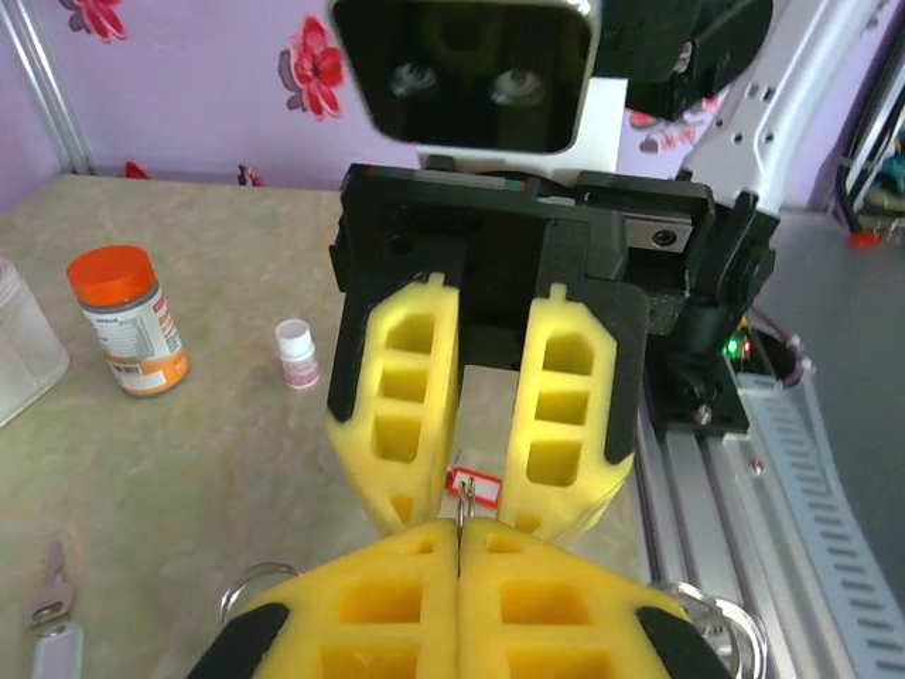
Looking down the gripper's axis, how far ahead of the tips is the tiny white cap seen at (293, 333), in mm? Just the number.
299
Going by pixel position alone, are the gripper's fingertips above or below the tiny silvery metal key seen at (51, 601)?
above
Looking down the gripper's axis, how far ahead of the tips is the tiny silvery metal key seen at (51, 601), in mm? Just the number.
125
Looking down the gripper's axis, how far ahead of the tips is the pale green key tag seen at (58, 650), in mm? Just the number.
100
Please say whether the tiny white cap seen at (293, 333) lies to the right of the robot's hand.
no
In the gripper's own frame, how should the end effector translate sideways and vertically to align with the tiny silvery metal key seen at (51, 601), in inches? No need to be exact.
9 left, 8 down
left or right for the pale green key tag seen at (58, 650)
left
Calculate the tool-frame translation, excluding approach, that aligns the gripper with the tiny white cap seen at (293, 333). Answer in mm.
128 left, 129 down
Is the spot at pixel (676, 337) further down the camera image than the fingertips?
no
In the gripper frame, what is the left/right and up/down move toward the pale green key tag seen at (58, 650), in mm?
209 left, 210 down
